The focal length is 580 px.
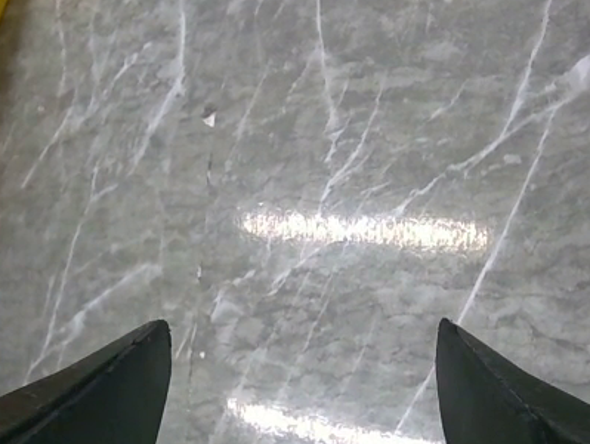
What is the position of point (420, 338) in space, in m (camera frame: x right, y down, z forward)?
(0.070, 0.065, 0.317)

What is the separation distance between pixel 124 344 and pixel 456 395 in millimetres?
73

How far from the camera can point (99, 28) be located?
1.540 ft

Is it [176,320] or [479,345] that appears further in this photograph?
[176,320]

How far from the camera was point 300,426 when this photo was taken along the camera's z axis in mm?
347

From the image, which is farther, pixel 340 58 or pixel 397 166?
pixel 340 58

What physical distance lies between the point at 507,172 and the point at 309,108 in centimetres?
12.9

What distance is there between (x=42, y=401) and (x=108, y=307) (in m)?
0.357

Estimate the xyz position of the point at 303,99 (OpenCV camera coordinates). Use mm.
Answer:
(6, -76, 372)

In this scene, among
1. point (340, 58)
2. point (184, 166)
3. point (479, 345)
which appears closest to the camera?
point (479, 345)

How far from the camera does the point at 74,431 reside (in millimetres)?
93

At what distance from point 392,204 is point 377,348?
0.272 feet

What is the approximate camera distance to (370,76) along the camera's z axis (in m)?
0.351

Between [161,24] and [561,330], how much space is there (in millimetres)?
341

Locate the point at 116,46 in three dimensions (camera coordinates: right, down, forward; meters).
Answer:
(-0.136, -0.133, 0.459)

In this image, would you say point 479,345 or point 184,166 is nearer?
point 479,345

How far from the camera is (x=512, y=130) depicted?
30.6cm

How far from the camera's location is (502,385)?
0.097 meters

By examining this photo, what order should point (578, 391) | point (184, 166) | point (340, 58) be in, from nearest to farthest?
1. point (578, 391)
2. point (340, 58)
3. point (184, 166)

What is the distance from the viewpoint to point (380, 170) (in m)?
0.340

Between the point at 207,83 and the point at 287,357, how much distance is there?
0.195 m

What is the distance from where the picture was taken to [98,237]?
448 mm

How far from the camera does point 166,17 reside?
1.432ft
